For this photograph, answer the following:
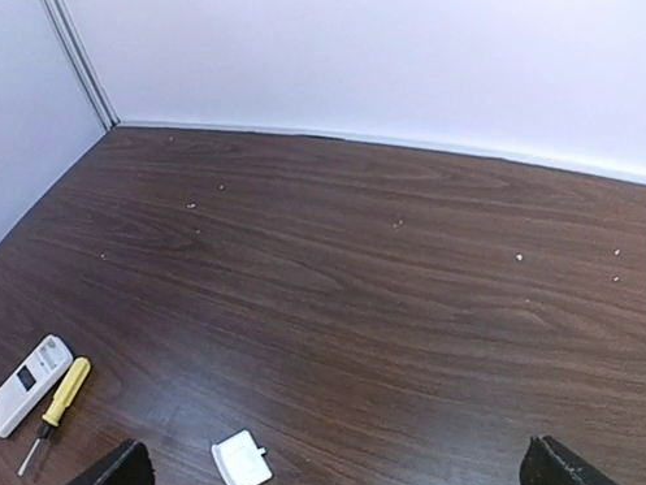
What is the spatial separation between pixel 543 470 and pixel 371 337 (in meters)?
0.32

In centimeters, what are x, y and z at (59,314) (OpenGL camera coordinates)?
(-33.3, -9.1, -48.5)

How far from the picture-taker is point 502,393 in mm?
331

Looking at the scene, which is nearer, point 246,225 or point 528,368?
point 528,368

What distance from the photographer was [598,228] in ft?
1.39

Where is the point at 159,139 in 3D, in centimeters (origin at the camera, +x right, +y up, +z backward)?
(-29.2, 18.2, -73.6)

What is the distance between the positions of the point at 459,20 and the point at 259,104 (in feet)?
1.13

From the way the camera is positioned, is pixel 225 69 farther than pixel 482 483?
Yes

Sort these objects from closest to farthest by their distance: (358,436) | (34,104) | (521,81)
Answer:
(358,436)
(521,81)
(34,104)

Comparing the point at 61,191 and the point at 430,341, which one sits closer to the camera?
the point at 430,341

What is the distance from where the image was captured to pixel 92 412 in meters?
0.38

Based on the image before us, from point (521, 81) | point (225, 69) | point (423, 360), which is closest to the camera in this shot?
point (423, 360)

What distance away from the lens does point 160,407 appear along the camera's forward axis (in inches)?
14.91

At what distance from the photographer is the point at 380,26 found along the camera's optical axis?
1.652 ft

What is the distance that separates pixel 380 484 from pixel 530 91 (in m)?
0.46

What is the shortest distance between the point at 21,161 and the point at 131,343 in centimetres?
52.1

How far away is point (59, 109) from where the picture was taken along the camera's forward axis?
0.75m

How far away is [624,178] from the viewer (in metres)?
0.47

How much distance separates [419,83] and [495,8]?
0.15 meters

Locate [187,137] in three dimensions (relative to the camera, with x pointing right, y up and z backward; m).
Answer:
(-0.231, 0.179, -0.716)

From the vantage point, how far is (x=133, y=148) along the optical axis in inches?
28.83

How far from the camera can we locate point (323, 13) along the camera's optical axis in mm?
521

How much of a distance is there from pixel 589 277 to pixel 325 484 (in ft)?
1.03
